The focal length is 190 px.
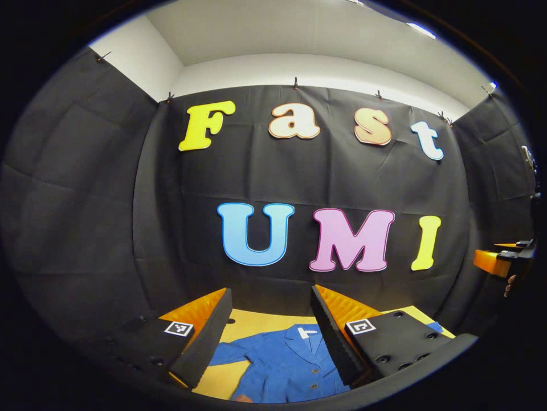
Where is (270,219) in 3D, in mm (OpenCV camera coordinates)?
(-10, 61, 702)

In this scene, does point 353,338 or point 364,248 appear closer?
point 353,338

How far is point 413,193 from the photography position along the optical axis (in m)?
0.580

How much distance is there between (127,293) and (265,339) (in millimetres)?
618

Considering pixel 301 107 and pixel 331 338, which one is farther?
pixel 301 107

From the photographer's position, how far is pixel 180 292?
2.490ft

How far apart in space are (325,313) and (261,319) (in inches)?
29.55

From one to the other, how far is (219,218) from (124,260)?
1.636ft

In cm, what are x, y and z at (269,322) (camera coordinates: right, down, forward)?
(-1.2, 56.9, 63.6)

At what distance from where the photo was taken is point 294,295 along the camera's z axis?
0.691m

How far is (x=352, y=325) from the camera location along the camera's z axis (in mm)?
64

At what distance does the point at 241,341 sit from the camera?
1.508ft

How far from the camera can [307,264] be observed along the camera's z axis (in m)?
0.680

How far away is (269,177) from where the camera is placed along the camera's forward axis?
70.5 centimetres

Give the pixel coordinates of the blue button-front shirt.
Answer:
[285,365]

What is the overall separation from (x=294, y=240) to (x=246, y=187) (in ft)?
0.998

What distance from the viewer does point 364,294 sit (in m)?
0.619
